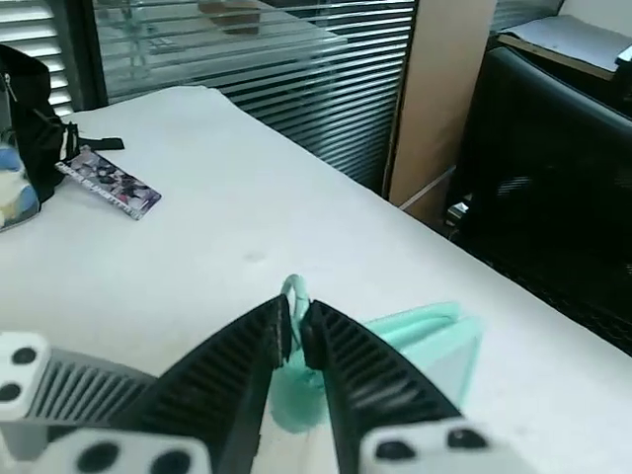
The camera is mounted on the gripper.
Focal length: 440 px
Query: Depth of the printed card @ x=110, y=183 from the viewer?
Result: 517 millimeters
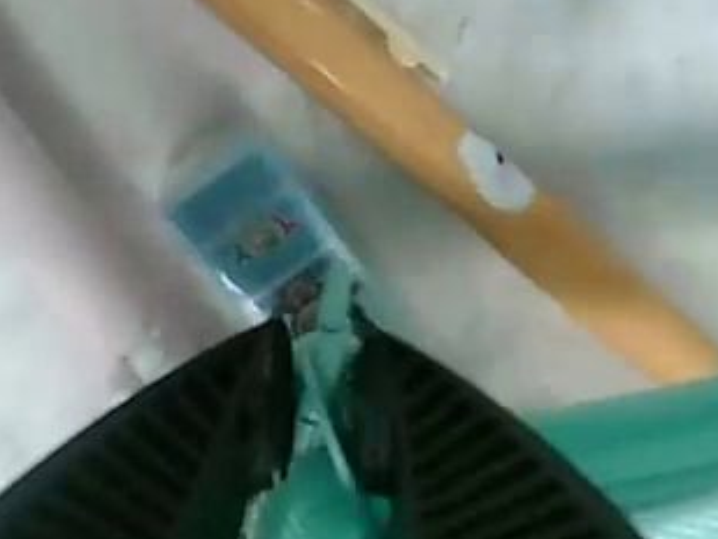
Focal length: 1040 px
Query: Depth of the surface at x=579, y=108 from the viewer?
Result: 158 millimeters
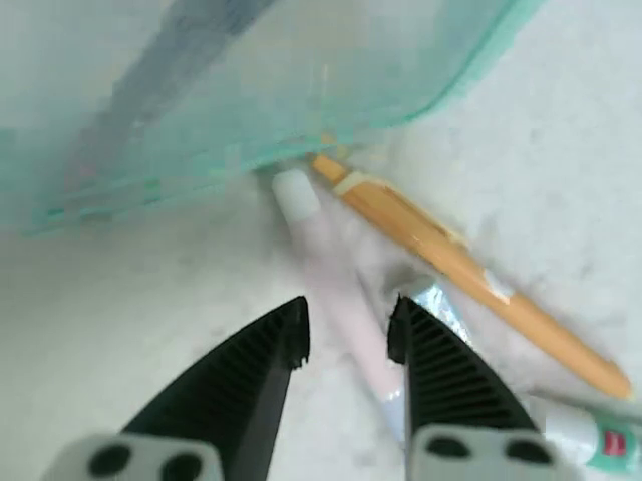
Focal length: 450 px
Query: Depth of the surface at x=611, y=106 from the viewer?
Result: 177 millimeters
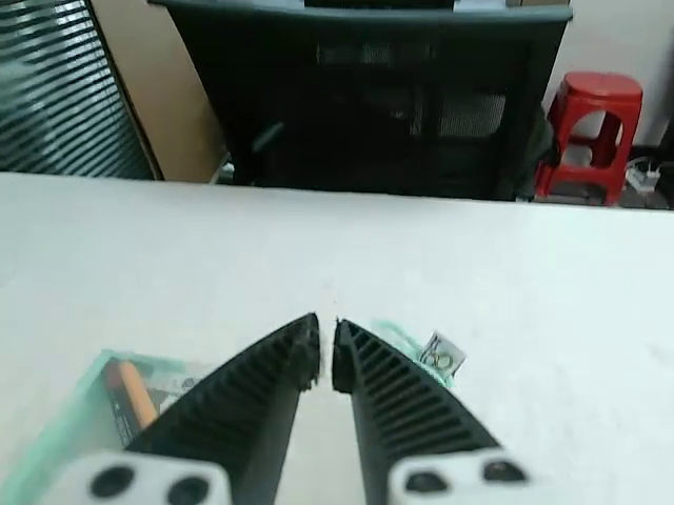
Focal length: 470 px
Query: Depth of the red stool @ x=592, y=133 from the viewer?
Result: 1867 millimeters
